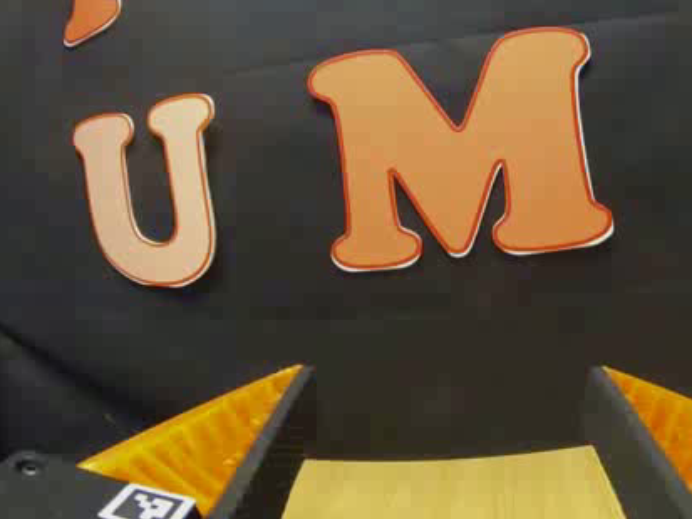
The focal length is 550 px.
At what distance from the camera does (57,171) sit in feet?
2.939

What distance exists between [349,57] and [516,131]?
0.261 metres

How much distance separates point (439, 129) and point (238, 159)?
12.02 inches

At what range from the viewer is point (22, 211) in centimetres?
93.4

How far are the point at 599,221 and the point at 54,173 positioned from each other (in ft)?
3.050

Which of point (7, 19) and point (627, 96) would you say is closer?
point (627, 96)

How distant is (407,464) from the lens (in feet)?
2.752

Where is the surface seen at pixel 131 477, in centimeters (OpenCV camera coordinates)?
(-4.5, 5.2, 9.5)

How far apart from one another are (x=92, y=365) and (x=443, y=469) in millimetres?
677

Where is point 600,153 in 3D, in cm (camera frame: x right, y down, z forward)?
(33.5, -15.2, 63.7)

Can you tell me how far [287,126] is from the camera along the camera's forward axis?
75.7cm

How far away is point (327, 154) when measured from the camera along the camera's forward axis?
0.752 metres

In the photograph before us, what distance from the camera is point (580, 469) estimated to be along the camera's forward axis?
0.697 m

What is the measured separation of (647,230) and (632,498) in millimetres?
658

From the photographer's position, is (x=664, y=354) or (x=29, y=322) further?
(x=29, y=322)

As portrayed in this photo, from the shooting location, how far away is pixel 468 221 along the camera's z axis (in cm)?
70.5

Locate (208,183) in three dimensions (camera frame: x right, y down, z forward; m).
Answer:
(-0.213, -0.124, 0.801)

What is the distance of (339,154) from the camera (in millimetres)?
749

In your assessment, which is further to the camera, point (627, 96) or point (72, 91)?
point (72, 91)

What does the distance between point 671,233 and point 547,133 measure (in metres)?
0.240

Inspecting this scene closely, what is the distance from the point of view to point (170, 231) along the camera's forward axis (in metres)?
0.850
